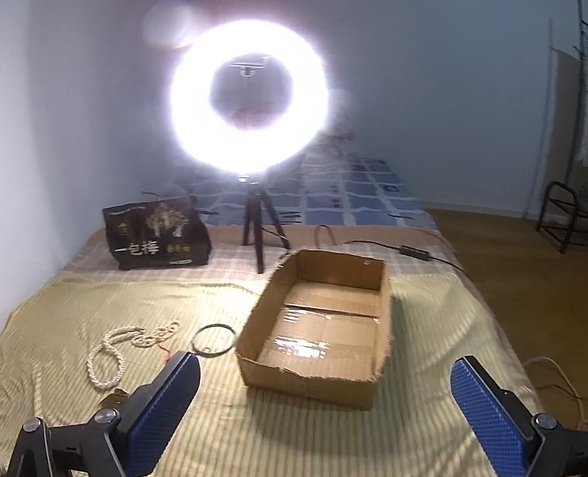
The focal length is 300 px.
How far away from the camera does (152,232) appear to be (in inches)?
24.06

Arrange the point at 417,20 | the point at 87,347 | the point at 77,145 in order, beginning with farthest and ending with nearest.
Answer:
the point at 417,20 → the point at 77,145 → the point at 87,347

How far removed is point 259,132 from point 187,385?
526 mm

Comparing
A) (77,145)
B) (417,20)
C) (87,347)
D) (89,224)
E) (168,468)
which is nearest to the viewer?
(168,468)

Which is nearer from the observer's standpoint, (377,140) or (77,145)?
(77,145)

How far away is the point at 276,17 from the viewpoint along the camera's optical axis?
58.71 inches

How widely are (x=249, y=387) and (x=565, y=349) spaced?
1171mm

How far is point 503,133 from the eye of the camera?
1594mm

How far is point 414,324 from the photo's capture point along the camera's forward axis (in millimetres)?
458

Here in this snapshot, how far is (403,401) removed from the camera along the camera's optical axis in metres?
0.321

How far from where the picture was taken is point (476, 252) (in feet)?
5.032

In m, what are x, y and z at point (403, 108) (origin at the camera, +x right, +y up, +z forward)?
(0.647, 0.812, 1.656)

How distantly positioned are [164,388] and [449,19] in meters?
2.164

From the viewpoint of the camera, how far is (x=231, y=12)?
1.487 metres

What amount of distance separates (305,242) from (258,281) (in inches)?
8.16

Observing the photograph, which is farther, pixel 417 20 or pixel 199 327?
pixel 417 20

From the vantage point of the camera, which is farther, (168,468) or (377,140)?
(377,140)

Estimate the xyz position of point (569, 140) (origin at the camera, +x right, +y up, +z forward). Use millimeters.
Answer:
(2006, 805, 1463)

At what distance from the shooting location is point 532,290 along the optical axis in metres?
1.138

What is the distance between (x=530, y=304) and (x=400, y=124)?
1269mm

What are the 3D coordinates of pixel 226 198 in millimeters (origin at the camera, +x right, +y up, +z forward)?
(-269, 161, 1184)

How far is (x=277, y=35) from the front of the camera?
46.3cm

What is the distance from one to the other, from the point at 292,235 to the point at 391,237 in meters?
0.269
